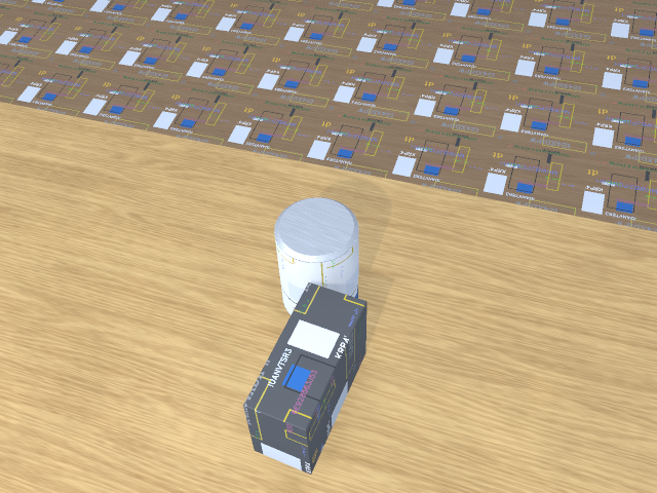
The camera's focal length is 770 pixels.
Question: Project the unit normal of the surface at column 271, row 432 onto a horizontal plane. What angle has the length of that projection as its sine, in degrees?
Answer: about 90°

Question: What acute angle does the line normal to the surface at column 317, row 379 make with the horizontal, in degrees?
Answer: about 90°

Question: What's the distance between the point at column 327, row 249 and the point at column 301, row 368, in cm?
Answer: about 11 cm

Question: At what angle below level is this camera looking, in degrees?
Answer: about 52°

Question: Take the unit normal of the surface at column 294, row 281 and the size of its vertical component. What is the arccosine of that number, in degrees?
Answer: about 90°

